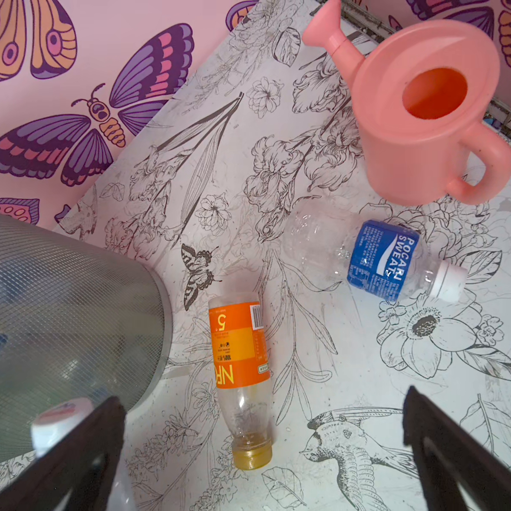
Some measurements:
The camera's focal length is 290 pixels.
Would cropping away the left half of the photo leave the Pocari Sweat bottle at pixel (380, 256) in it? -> yes
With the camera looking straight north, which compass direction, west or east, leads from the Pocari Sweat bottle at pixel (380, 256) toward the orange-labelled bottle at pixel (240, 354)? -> west
